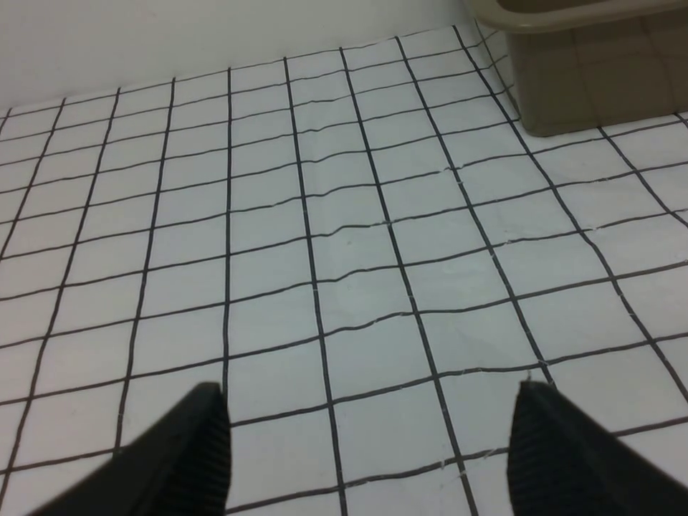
range to the point at x=33, y=479 - 28 centimeters.
the point at x=433, y=159 z distance from camera - 42 centimeters.
range to the point at x=361, y=134 - 46 centimeters.
